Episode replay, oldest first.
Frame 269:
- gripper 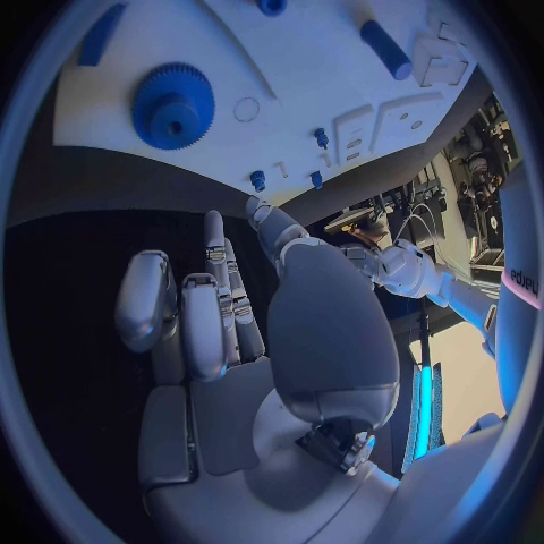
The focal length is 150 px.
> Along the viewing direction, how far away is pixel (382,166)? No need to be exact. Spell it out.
Twenty-nine centimetres.
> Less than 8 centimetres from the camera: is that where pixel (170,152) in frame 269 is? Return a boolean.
False
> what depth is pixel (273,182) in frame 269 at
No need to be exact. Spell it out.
Twenty-five centimetres.
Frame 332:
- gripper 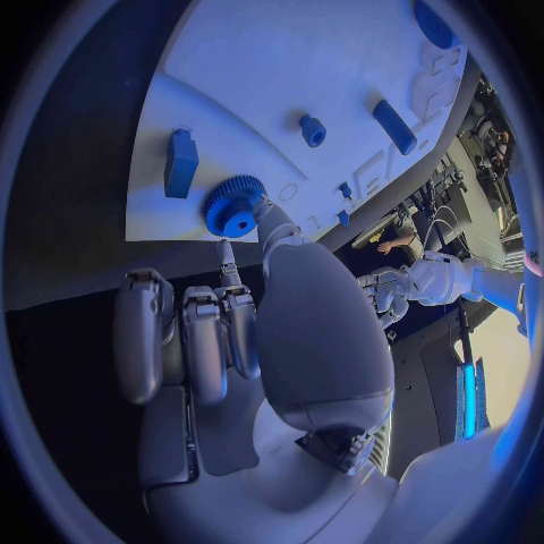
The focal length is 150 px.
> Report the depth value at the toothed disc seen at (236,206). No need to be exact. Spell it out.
Twelve centimetres.
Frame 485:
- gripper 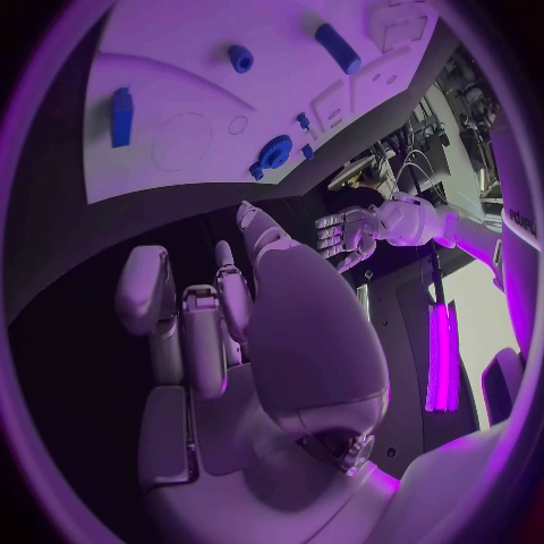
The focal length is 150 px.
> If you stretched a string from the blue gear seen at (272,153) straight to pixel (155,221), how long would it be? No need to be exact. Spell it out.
Twenty centimetres.
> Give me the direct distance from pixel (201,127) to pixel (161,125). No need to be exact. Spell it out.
Four centimetres.
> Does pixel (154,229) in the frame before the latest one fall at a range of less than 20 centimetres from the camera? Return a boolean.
True
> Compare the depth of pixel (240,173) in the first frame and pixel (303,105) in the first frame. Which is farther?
Pixel (240,173) in the first frame.
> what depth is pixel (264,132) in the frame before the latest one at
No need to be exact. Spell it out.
Eight centimetres.
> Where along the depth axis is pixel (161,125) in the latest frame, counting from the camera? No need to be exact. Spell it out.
Eight centimetres.
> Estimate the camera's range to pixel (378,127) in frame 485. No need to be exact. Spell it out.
Thirty-three centimetres.
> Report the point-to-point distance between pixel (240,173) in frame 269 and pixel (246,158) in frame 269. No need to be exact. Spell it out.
Three centimetres.
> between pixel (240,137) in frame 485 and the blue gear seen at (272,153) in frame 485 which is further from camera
The blue gear seen at (272,153) in frame 485.
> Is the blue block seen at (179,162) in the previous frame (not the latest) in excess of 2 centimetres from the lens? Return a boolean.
True
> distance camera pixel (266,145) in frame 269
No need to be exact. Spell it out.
Sixteen centimetres.
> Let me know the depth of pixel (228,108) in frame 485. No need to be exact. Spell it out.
Eleven centimetres.
